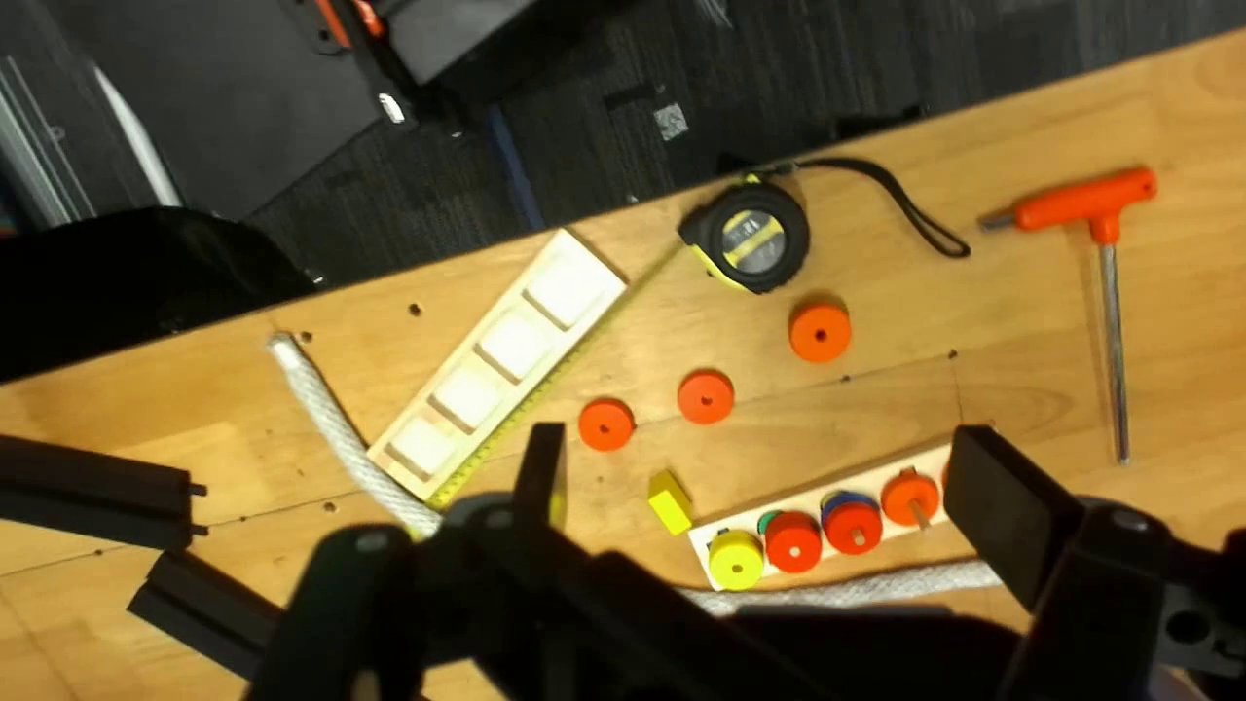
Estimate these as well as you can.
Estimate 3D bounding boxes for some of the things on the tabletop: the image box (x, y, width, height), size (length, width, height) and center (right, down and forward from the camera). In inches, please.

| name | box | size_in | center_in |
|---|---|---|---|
| yellow block | [648, 470, 43, 65] | [1.5, 0.8, 0.9] | [1.3, 4.1, 19.5] |

